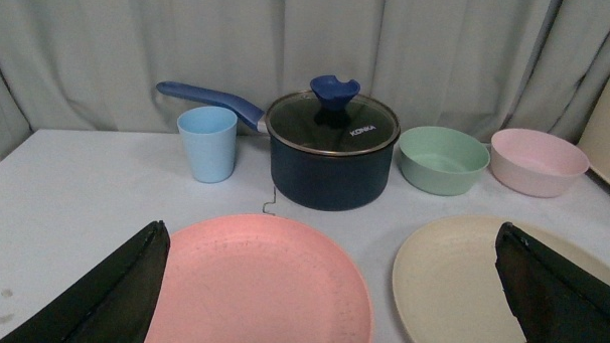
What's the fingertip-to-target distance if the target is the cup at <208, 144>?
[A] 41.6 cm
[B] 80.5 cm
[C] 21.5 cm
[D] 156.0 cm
A
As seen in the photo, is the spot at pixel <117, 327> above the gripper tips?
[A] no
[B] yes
A
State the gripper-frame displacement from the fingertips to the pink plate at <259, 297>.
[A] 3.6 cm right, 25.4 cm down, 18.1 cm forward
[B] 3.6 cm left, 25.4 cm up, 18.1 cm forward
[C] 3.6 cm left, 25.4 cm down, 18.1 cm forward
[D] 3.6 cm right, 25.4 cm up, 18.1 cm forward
C
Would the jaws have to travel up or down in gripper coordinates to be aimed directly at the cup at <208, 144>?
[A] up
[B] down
B
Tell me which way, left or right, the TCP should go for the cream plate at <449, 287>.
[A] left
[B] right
B
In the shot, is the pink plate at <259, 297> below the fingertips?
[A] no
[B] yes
B
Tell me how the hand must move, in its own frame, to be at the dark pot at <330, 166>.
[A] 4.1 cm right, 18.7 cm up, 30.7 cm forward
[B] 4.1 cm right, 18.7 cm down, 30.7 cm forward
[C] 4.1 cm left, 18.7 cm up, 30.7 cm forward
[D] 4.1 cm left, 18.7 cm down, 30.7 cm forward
B
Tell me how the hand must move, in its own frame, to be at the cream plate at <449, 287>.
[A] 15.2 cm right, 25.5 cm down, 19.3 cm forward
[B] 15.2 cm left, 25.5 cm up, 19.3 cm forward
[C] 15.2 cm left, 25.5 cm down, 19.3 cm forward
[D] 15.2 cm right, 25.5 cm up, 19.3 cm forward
A
